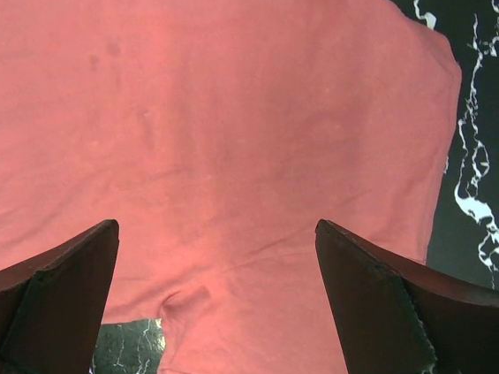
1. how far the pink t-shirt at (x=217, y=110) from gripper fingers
16.5 centimetres.
